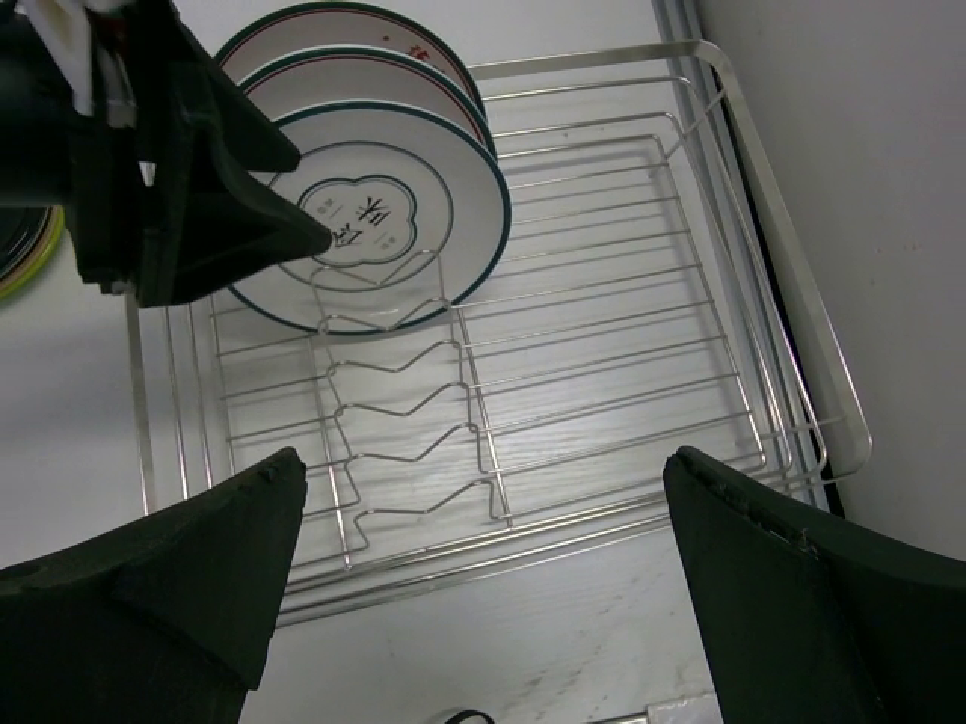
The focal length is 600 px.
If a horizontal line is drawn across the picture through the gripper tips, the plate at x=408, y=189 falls above it.
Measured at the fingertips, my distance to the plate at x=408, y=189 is 24.0 centimeters.
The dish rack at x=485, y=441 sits 42.6 centimeters from the camera.
